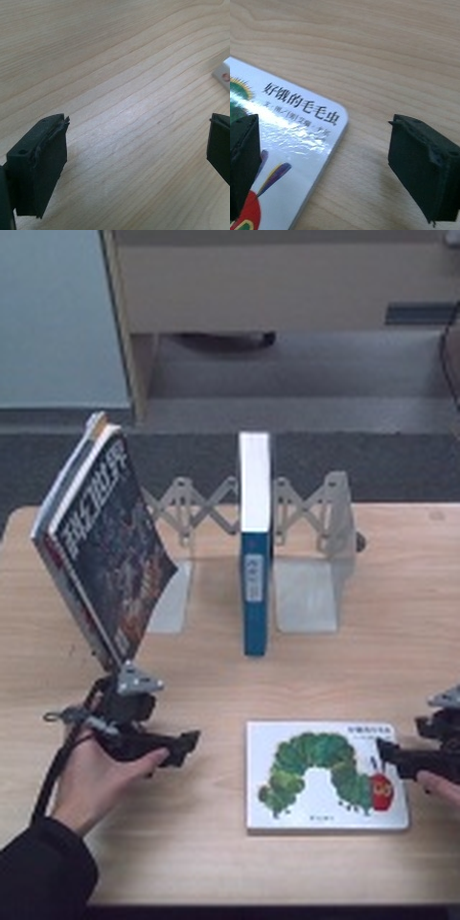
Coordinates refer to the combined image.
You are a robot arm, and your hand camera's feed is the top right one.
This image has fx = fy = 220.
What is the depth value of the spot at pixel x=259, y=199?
108 mm or so.

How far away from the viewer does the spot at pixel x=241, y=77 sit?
That's 139 mm.

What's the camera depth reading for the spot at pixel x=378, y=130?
Roughly 136 mm from the viewpoint.

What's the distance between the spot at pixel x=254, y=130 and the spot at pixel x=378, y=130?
They're about 76 mm apart.

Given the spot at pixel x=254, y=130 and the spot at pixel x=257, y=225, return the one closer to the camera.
Looks like the spot at pixel x=254, y=130.

